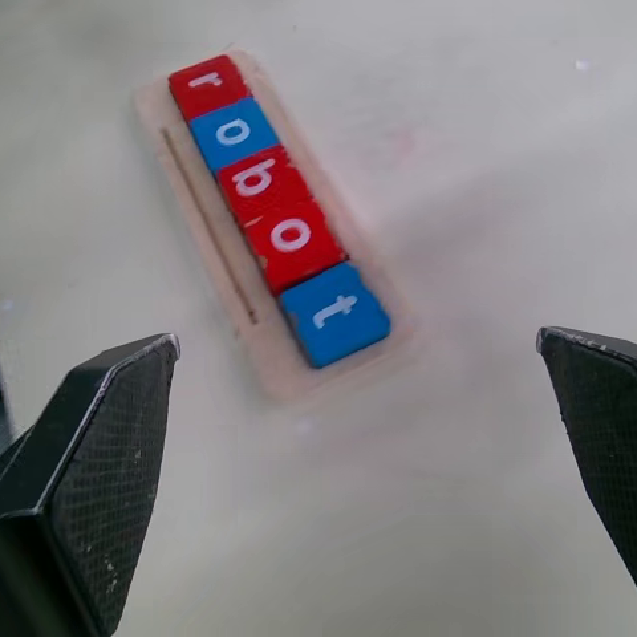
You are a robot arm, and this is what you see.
The width across the blue block at (336, 315) works out to 0.032 metres.
